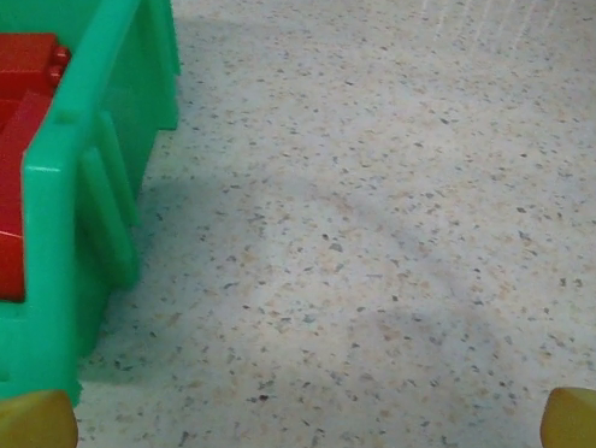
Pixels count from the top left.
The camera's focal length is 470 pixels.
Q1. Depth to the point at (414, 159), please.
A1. About 23.5 centimeters

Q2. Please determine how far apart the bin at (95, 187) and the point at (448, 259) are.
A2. About 13.8 centimeters

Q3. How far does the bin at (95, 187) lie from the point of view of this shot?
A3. About 12.9 centimeters

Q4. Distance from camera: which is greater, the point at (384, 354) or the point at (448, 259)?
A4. The point at (448, 259)

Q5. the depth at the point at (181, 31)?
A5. About 29.7 centimeters

